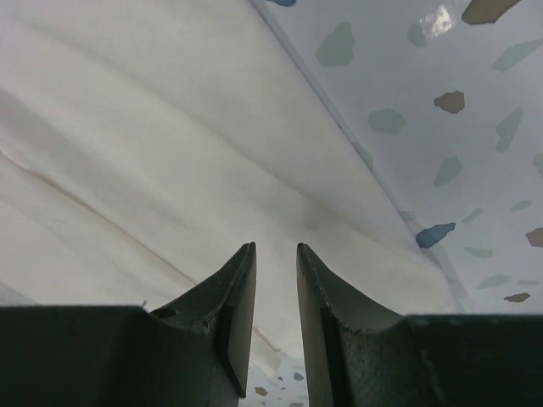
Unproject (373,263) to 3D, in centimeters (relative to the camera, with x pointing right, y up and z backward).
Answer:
(5.2, -3.0, -18.3)

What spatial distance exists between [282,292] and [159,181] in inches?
4.06

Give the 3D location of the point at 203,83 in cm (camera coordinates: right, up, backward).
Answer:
(-2.9, 4.9, -12.9)

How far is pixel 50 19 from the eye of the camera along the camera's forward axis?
0.395 ft

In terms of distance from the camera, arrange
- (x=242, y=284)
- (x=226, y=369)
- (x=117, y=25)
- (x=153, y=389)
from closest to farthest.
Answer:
(x=153, y=389) → (x=226, y=369) → (x=242, y=284) → (x=117, y=25)

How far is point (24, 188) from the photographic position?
0.181m

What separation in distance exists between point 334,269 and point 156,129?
0.118 metres

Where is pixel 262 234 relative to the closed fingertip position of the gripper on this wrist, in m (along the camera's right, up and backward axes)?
(-0.007, 0.004, -0.031)

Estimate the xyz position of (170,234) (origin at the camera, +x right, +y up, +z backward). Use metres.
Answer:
(-0.062, -0.015, -0.190)

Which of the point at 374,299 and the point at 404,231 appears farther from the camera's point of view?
the point at 374,299

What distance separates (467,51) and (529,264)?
0.121 m

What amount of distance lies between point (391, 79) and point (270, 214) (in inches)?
3.30

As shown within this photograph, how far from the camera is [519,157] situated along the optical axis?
0.133m

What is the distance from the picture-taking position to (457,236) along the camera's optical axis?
0.165 meters

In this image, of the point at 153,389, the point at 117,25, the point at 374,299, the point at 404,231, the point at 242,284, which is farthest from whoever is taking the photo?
the point at 374,299

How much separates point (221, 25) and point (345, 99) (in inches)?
2.04

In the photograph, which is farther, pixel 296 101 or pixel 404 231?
pixel 404 231

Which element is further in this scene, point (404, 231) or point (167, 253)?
point (167, 253)

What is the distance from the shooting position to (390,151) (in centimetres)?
13.8

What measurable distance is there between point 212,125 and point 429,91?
8.6cm

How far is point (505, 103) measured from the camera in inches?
4.73

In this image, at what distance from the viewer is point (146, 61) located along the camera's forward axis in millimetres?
126

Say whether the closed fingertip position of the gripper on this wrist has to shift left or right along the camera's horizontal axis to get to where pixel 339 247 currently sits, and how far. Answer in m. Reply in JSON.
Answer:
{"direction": "right", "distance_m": 0.034}

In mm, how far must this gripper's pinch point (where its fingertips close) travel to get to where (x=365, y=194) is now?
49

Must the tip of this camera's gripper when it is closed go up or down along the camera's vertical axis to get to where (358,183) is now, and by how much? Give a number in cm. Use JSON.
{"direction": "up", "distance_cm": 2.9}

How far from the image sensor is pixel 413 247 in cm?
17.2

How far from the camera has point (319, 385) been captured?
3.00 inches
